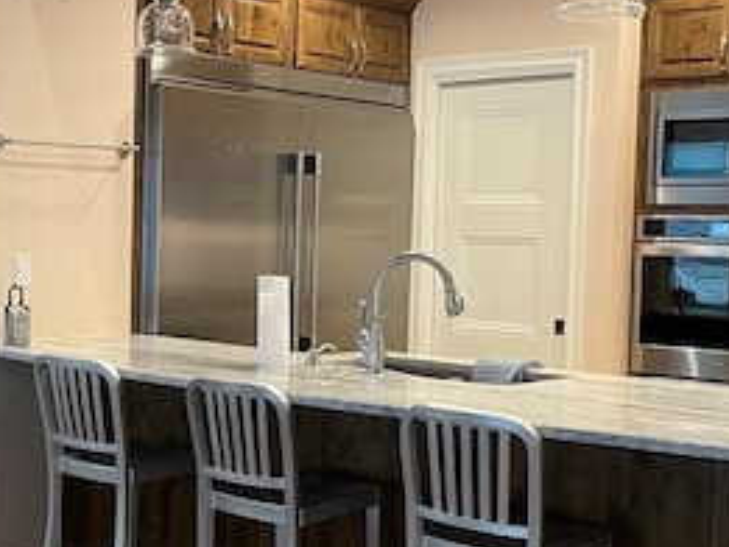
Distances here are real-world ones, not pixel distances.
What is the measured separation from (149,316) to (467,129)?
197 cm

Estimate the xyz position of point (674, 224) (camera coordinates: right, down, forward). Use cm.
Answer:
(127, -20, 590)

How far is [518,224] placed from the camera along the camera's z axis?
6285 millimetres

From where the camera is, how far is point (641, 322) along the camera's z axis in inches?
237

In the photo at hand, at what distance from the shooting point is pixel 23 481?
4.73 metres

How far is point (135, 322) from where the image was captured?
5.27 meters

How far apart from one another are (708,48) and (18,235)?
2.91 m

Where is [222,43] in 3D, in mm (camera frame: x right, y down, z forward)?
(-583, -939, 5646)

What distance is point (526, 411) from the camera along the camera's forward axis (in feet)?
10.9

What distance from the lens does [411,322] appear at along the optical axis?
6.55 meters

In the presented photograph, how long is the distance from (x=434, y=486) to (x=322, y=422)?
0.89 meters

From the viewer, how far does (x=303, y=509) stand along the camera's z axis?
3.61 meters

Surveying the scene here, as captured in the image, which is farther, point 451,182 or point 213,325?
point 451,182

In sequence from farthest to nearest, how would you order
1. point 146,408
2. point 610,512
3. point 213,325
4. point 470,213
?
point 470,213
point 213,325
point 146,408
point 610,512

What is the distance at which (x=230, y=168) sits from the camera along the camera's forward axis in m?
5.53

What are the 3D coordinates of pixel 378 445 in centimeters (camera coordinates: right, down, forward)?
(4, 49, 397)

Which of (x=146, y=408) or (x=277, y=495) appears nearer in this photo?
(x=277, y=495)

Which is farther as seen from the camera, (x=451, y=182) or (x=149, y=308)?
(x=451, y=182)

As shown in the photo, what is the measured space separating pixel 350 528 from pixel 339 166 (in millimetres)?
2398

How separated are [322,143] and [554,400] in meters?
2.67

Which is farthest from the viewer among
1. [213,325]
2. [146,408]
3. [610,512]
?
[213,325]

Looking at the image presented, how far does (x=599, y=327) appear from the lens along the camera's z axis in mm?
6015

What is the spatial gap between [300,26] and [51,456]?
8.40 ft
